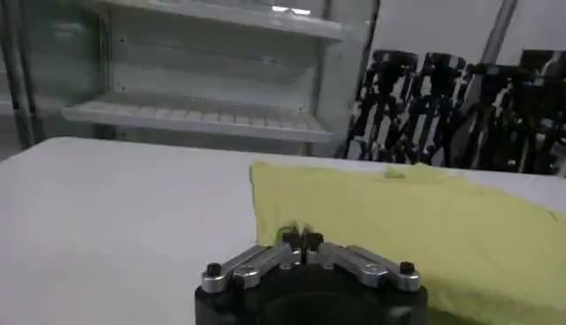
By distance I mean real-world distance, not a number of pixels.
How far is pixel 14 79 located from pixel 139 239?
80.6cm

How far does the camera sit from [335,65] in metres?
1.12

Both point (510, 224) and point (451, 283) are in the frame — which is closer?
point (451, 283)

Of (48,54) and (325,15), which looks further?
(325,15)

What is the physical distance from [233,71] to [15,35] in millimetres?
723

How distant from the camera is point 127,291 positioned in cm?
23.9

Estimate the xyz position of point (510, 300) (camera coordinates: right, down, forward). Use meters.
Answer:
(0.228, 0.136, 0.292)

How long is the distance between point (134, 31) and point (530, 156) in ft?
6.11

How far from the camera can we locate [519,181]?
67.5cm

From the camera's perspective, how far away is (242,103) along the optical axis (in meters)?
1.34

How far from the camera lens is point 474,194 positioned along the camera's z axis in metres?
0.54

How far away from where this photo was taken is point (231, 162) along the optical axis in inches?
20.98

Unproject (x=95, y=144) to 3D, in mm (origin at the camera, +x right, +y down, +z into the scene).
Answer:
(-339, -39, 520)

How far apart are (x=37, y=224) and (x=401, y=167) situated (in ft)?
2.03

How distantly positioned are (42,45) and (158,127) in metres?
0.38

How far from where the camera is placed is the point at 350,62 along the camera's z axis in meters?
0.99

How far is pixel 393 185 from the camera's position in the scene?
531 millimetres

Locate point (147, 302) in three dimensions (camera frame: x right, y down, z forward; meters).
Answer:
(-0.110, 0.109, 0.232)

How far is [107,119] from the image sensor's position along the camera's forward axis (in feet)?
3.10

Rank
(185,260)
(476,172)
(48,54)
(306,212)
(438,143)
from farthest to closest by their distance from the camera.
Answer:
(438,143), (48,54), (476,172), (306,212), (185,260)

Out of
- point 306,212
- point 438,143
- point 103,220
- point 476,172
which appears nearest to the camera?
point 103,220

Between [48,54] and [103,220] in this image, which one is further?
[48,54]

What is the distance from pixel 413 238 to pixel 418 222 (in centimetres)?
5.1
